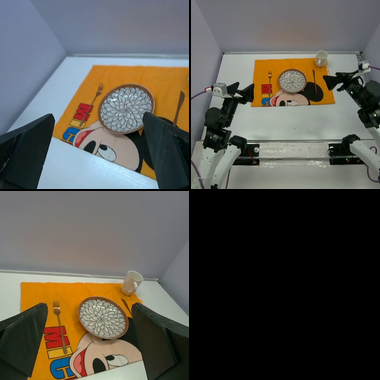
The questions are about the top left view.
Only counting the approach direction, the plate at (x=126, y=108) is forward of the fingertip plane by 25 cm.
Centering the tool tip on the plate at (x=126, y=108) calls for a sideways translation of 9 cm right.
